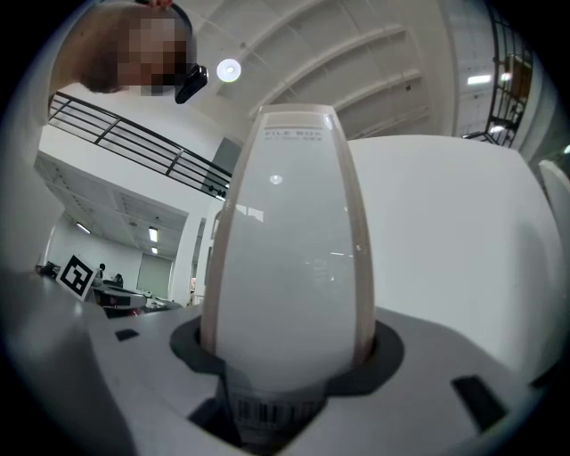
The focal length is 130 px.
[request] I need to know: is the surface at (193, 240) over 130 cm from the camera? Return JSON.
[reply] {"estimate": true}
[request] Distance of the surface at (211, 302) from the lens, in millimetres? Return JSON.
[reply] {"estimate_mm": 59}
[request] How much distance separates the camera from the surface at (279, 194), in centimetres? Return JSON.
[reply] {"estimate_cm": 7.7}
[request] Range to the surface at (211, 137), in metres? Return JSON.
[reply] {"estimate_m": 2.698}
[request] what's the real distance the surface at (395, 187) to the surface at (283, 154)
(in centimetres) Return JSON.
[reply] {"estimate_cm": 128.3}
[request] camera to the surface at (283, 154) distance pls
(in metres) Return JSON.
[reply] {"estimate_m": 0.085}
